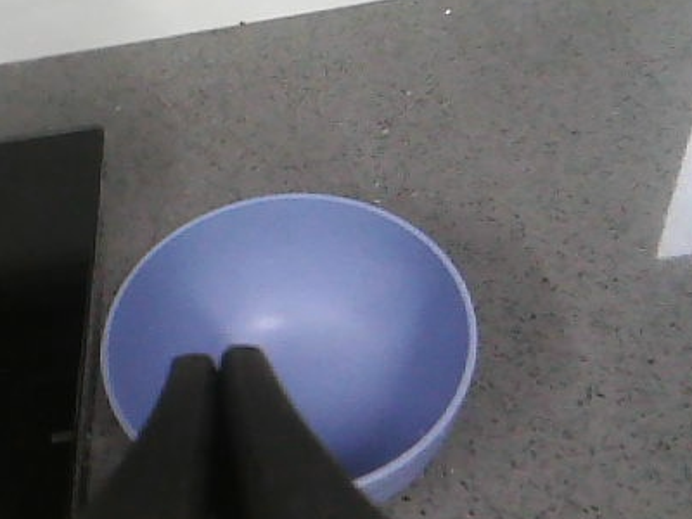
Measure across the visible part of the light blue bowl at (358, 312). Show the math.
Real size ≈ 14.9 cm
Edges: (123, 287), (471, 377)
Size in the image = sqrt((471 - 123)^2 + (377 - 287)^2) = 359 px
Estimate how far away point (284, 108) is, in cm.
55.4
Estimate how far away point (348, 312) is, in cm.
40.3
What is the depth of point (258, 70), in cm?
58.8
